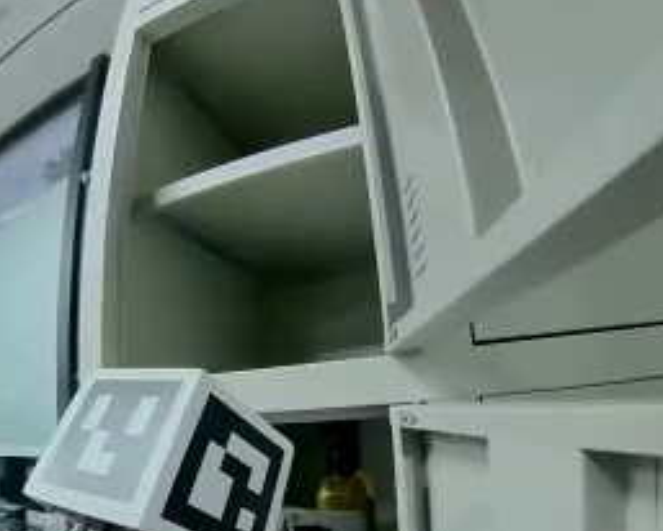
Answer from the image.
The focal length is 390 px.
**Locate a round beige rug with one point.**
no round beige rug in this image

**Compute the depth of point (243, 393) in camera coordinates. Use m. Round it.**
~0.25 meters

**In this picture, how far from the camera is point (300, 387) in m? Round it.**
~0.24 meters

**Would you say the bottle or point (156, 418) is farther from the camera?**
the bottle

